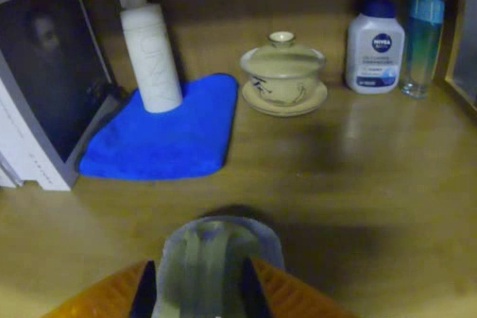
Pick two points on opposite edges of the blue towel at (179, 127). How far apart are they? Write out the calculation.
True size ~ 12.9 cm
Opposite edges: (94, 136), (231, 122)
Size in the image = sqrt((231 - 94)**2 + (136 - 122)**2) = 138 px
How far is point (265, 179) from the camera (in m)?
0.235
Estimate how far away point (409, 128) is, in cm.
25.0
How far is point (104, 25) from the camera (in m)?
0.313
